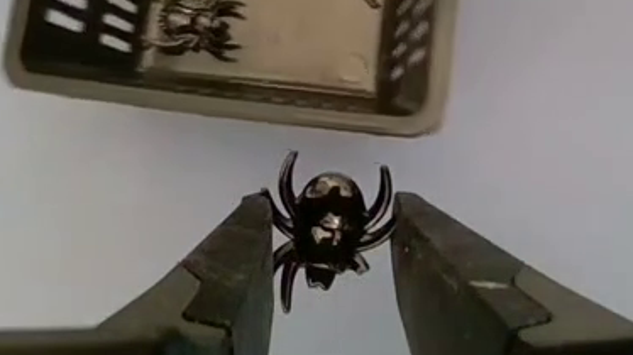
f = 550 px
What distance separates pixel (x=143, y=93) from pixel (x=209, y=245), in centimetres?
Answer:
6.9 cm.
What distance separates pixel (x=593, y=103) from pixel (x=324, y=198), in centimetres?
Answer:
11.1 cm.
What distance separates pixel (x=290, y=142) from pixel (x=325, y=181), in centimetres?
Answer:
7.9 cm.
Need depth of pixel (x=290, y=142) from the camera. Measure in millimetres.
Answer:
187 mm.
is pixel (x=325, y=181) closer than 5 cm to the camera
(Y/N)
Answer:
N.
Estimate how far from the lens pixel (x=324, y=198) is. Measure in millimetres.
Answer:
109 mm.
